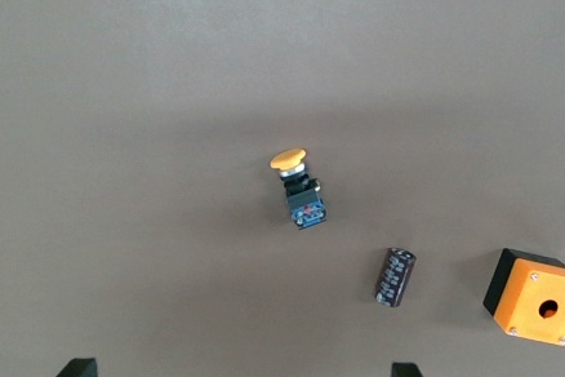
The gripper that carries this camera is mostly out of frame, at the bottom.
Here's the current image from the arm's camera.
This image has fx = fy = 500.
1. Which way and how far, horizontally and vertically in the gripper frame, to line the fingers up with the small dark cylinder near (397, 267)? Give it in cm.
14.3 centimeters right, 6.8 centimeters down
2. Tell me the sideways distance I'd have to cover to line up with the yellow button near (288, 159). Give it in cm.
2.1 centimeters right
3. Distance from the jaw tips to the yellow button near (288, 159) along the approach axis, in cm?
approx. 35.8 centimeters
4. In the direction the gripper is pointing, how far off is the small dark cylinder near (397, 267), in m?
approx. 0.381 meters
